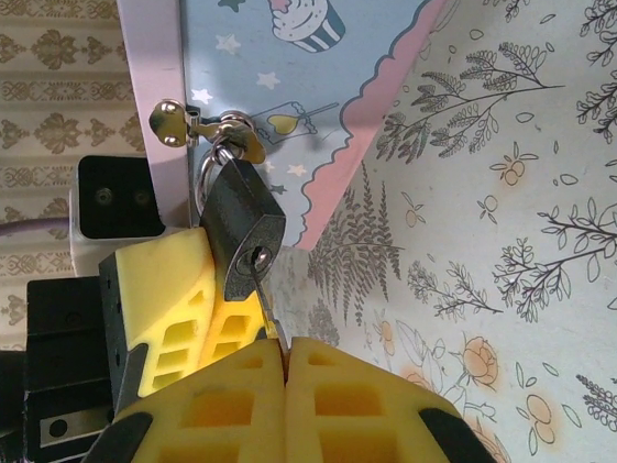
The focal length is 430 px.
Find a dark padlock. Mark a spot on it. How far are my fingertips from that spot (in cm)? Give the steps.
Where the fingertips would meet: pixel (284, 362), depth ≈ 9.3 cm
Dark padlock: pixel (243, 220), depth ≈ 11.5 cm
Ahead = object depth − fingertip depth = 11.5 − 9.3 = 2.2 cm
Right of the fingertips ≈ -1.1 cm
Down from the fingertips ≈ -3.0 cm
Straight-line distance = √(ahead² + right² + down²) = √(2.2² + (-1.1)² + (-3.0)²) = 3.9 cm
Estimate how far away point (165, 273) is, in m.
0.131
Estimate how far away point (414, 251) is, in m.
0.193
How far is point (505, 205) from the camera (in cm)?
13.7
